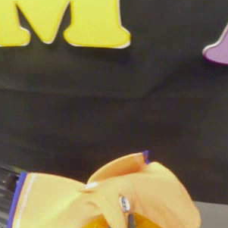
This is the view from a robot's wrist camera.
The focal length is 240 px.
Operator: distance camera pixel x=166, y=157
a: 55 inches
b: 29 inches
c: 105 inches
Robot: b
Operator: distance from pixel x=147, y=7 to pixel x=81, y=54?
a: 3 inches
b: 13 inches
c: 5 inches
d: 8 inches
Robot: d
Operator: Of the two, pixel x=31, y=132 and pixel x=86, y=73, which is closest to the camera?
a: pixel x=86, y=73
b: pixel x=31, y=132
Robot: a
